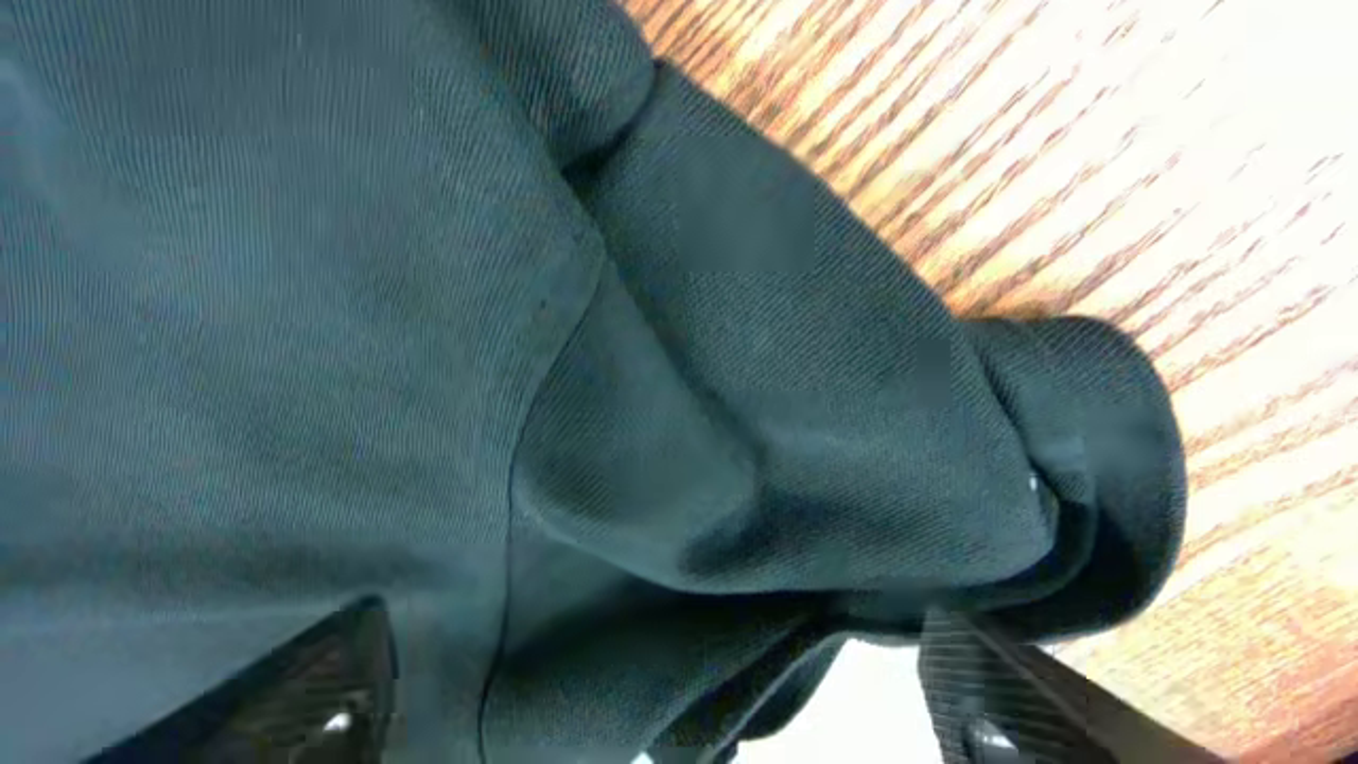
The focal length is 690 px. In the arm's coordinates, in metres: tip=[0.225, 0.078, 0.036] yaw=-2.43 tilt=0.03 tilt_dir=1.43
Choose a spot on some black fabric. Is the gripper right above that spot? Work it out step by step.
Black fabric: pixel (807, 425)
Where the gripper would land: (677, 481)
Offset right in the picture ≈ 0.023 m
Offset up in the picture ≈ 0.010 m
Picture right, in the arm's axes = (cos(yaw), sin(yaw)) = (cos(-2.43), sin(-2.43)) = (-0.757, -0.653)
Picture up, in the arm's axes = (-sin(yaw), cos(yaw)) = (0.653, -0.757)
Move = offset right × picture right + offset up × picture up = 0.023 × (-0.757, -0.653) + 0.010 × (0.653, -0.757) = (-0.011, -0.023) m
New position = tip + move = (0.225, 0.078) + (-0.011, -0.023) = (0.214, 0.055) m
Distance to move = √((-0.011)² + (-0.023)²) = 0.025 m
Lined up (within 0.02 m)? 0.025 ≥ 0.02, so no
